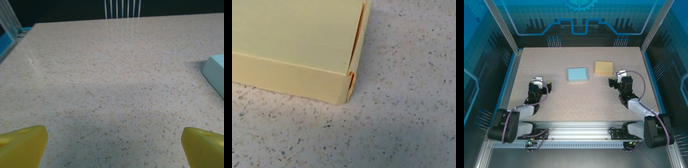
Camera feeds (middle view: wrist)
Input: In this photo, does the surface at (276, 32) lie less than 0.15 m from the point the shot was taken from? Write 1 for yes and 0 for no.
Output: 0
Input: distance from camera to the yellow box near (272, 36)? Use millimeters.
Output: approximately 241 mm
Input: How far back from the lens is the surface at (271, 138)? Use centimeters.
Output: approximately 23.3 cm
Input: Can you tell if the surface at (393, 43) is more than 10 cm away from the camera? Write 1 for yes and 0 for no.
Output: 1
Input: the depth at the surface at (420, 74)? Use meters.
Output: approximately 0.286 m
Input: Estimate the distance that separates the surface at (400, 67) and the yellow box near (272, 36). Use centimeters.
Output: approximately 13.2 cm
